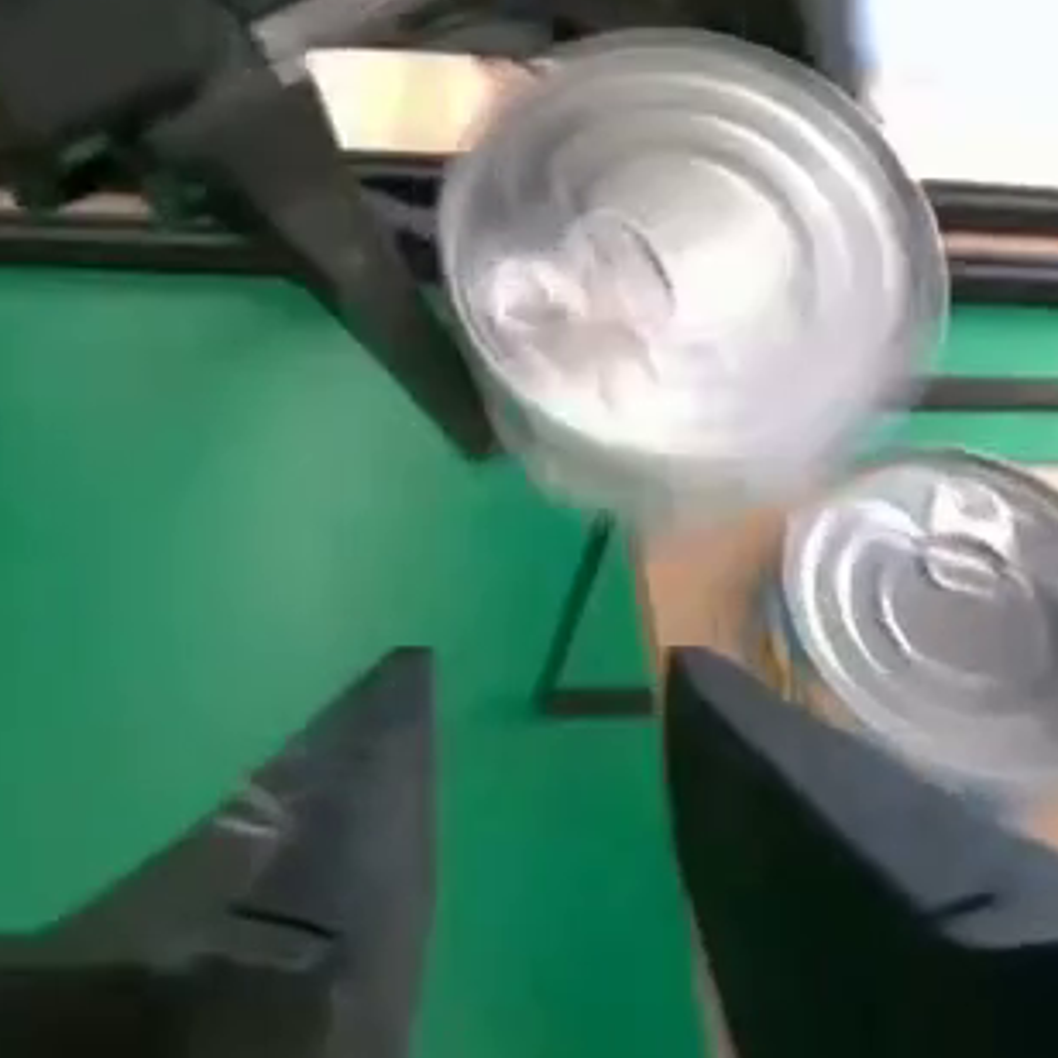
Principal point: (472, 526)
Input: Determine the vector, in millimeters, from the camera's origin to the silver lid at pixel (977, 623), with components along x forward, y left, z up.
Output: 243, -111, -22
